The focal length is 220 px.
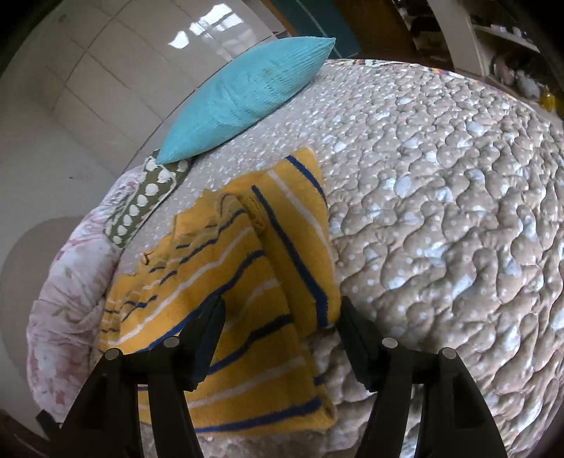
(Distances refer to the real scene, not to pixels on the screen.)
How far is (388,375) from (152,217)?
62.7cm

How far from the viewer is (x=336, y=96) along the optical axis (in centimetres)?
26.0

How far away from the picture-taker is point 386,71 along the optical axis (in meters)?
0.221

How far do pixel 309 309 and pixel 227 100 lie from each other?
393 mm

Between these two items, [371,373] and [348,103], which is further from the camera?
[348,103]

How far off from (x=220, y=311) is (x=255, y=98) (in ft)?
1.230

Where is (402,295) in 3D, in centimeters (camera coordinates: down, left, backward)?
(2.7, -6.3, -9.6)

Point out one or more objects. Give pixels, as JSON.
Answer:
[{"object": "sweater", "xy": [247, 282]}]

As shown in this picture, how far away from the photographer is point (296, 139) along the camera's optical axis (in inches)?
9.95

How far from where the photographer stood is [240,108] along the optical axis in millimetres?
344

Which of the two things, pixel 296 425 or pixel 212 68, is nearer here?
pixel 296 425

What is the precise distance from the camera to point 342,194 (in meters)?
0.158

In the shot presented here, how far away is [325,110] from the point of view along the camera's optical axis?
25.3 cm

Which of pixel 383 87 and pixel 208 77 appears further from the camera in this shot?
pixel 208 77

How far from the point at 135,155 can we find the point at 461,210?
2428 millimetres

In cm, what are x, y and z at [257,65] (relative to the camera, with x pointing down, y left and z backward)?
(-32.1, 3.7, -29.3)

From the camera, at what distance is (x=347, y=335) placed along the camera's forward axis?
0.087m

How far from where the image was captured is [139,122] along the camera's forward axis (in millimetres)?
1511
